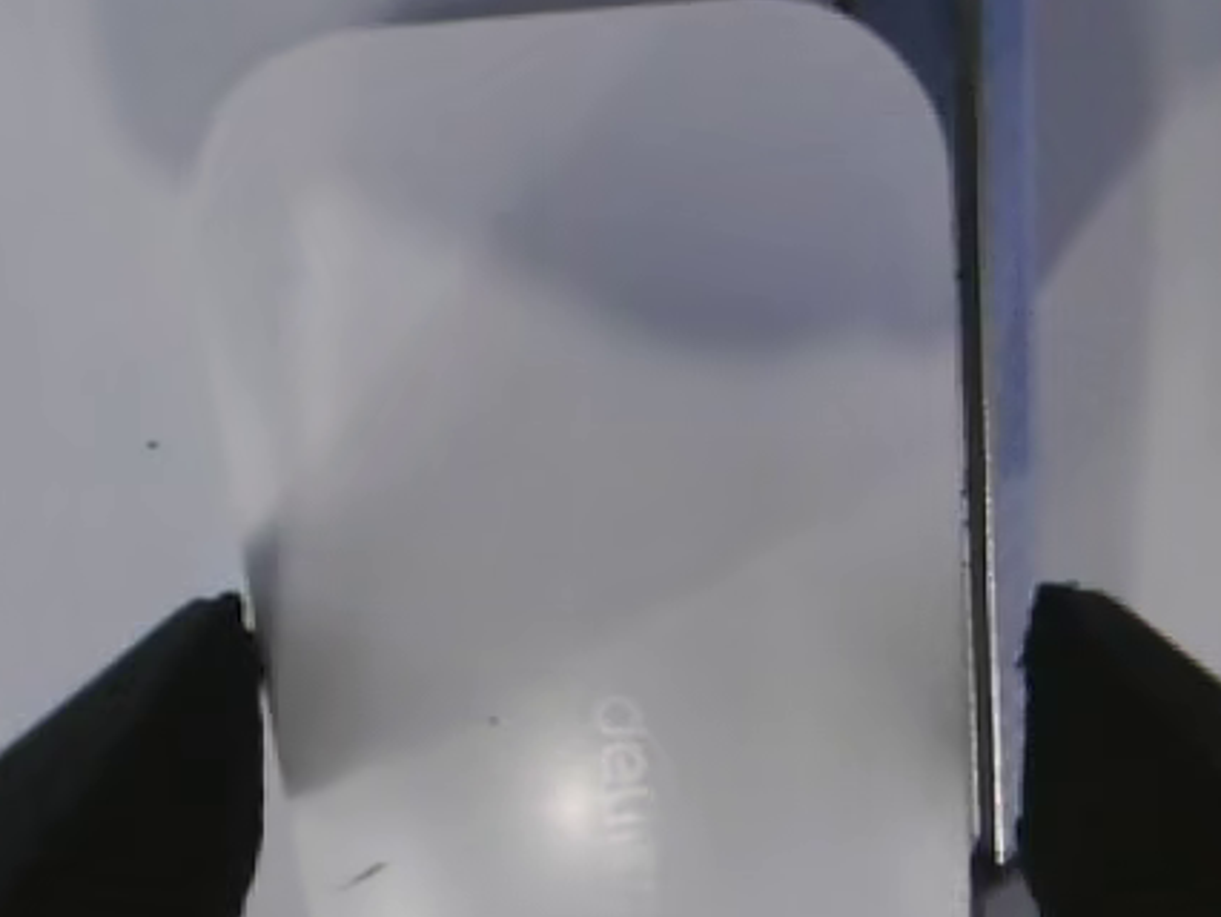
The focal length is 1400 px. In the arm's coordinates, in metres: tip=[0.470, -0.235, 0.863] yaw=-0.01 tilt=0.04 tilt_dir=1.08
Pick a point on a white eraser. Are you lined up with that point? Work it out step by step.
White eraser: pixel (603, 525)
Where the gripper would land: (636, 652)
Gap right in the picture ≈ -0.003 m
Gap up in the picture ≈ 0.011 m
Picture right, in the arm's axes = (cos(yaw), sin(yaw)) = (cos(-0.01), sin(-0.01)) = (1.000, -0.010)
Picture up, in the arm's axes = (-sin(yaw), cos(yaw)) = (0.010, 1.000)
Move = gap right * picture right + gap up * picture up = -0.003 * (1.000, -0.010) + 0.011 * (0.010, 1.000) = (-0.003, 0.011) m
Target = tip + move = (0.470, -0.235) + (-0.003, 0.011) = (0.467, -0.224) m
Length of the move = sqrt((-0.003)^2 + 0.011^2) = 0.011 m
Lined up (within 0.02 m)? 0.011 < 0.02, so yes
